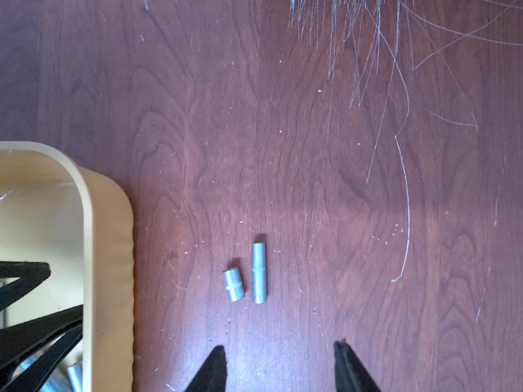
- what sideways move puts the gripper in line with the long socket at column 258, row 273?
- left 2.4 centimetres
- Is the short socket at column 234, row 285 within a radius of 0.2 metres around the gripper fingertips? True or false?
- true
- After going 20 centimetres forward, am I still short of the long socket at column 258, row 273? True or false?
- false
